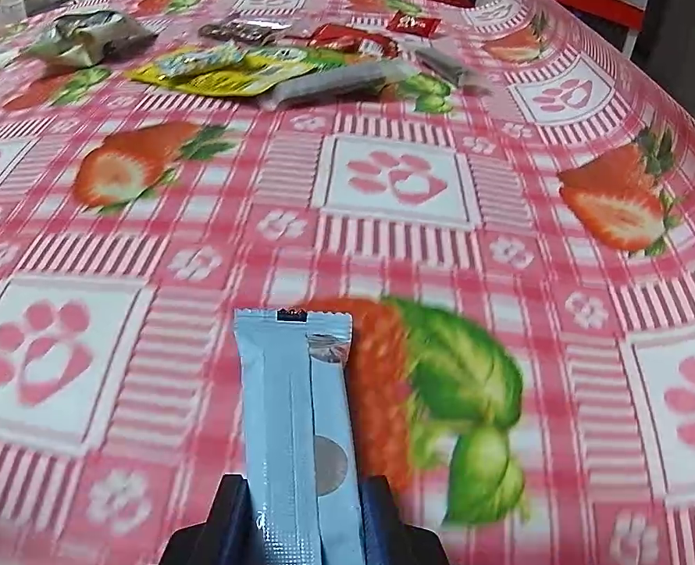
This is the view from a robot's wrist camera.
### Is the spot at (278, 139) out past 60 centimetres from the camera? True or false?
false

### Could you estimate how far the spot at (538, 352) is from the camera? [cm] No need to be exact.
16 centimetres

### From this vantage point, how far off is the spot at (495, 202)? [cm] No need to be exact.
23 centimetres

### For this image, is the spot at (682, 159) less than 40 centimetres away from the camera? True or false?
true

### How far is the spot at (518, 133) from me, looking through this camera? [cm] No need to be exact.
28 centimetres

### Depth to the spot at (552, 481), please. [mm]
129 millimetres

